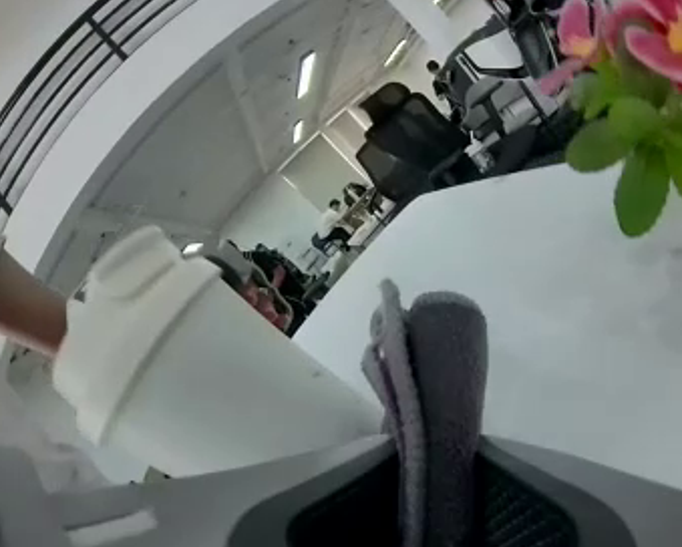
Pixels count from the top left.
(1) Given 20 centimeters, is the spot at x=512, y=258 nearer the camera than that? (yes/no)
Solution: no
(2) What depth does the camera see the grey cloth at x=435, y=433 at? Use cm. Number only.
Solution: 7.4
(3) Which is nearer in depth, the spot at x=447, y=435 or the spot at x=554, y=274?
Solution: spot at x=447, y=435
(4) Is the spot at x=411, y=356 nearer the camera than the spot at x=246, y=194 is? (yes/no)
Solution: yes
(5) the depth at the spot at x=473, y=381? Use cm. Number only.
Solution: 7.6
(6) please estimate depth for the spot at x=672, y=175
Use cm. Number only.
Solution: 6.7
